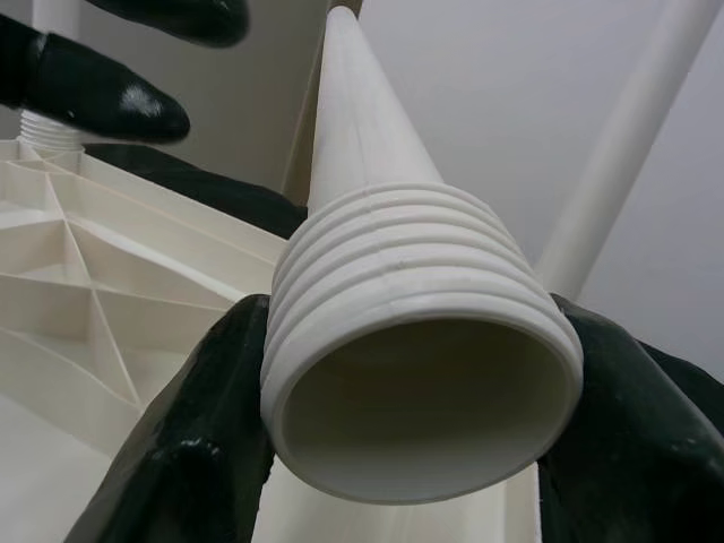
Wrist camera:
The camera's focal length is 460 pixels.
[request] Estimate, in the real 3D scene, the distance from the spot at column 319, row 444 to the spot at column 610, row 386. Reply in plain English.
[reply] I'd say 1.7 inches.
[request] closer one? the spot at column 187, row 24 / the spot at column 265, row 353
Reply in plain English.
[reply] Should be the spot at column 265, row 353.
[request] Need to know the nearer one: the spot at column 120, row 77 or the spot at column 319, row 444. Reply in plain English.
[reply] The spot at column 319, row 444 is nearer the lens.
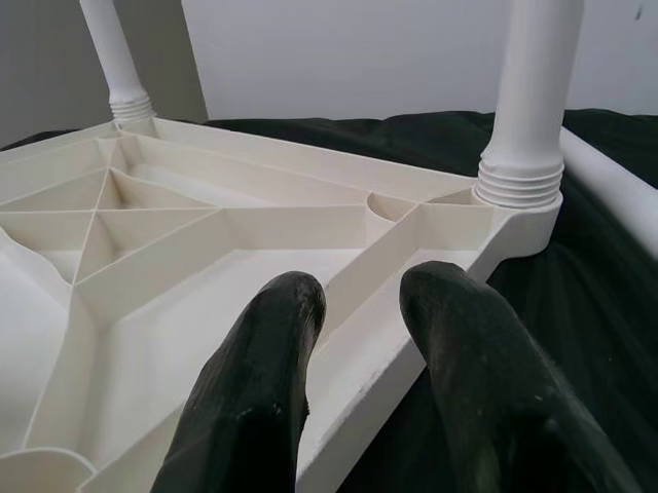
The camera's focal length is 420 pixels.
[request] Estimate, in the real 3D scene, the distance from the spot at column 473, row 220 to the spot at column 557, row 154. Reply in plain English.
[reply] I'd say 2.2 inches.
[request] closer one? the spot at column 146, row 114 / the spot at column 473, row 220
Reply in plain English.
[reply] Should be the spot at column 473, row 220.
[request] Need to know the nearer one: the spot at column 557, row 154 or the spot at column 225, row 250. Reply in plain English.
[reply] The spot at column 557, row 154 is nearer the lens.
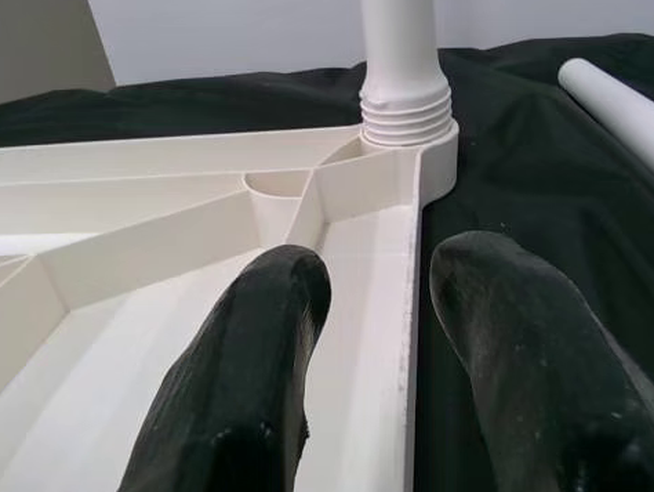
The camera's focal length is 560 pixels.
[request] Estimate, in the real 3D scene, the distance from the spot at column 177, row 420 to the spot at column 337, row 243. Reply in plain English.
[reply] I'd say 9.2 inches.
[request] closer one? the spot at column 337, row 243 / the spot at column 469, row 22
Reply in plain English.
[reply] Should be the spot at column 337, row 243.
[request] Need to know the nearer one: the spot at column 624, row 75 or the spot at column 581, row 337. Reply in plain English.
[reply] The spot at column 581, row 337 is nearer the lens.
